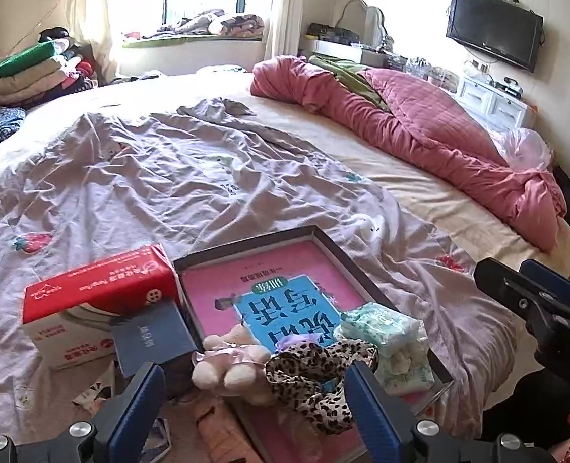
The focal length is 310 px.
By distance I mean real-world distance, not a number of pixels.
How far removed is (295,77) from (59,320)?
113.2 centimetres

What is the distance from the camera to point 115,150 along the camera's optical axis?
660 mm

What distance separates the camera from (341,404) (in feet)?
0.70

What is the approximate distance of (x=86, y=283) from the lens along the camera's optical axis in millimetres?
272

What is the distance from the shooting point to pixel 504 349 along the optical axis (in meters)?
0.39

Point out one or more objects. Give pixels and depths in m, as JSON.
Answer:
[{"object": "tray", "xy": [255, 243], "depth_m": 0.437}, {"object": "leopard scrunchie", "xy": [318, 379], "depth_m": 0.252}]

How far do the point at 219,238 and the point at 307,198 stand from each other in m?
0.22

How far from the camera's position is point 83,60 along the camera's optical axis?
5.732 ft

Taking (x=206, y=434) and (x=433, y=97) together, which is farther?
(x=433, y=97)

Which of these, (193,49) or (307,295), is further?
(193,49)

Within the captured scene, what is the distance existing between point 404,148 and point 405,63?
2143 mm

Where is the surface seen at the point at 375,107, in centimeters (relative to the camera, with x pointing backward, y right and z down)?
(-101.2, 32.3, -45.1)

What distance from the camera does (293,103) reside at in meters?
1.20

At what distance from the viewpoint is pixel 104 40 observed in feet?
6.00

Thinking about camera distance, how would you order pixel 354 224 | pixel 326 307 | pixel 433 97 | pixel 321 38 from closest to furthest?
pixel 326 307
pixel 354 224
pixel 433 97
pixel 321 38

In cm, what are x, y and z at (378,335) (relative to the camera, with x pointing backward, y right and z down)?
(-28.0, 9.3, 9.8)

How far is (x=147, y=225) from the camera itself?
48.1cm

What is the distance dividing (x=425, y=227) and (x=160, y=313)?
0.49 meters
